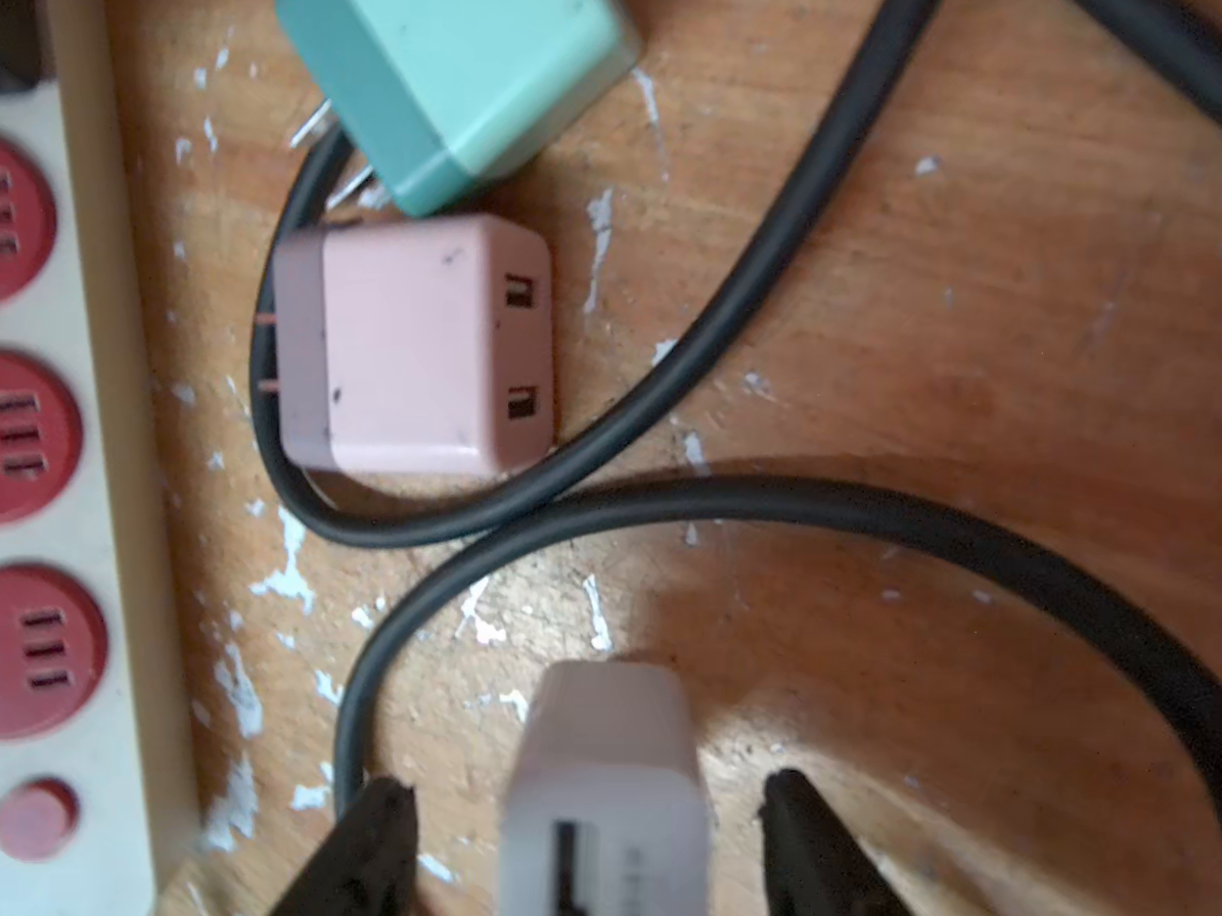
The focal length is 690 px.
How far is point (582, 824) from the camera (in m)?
0.084
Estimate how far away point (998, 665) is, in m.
0.103
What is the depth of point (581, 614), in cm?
13.3
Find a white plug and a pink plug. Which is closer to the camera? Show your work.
White plug: at (602, 830), depth ≈ 8.4 cm
Pink plug: at (410, 347), depth ≈ 11.3 cm
Compare the depths: 8.4 < 11.3
Closer: white plug
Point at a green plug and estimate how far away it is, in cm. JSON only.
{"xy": [453, 11], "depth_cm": 10.2}
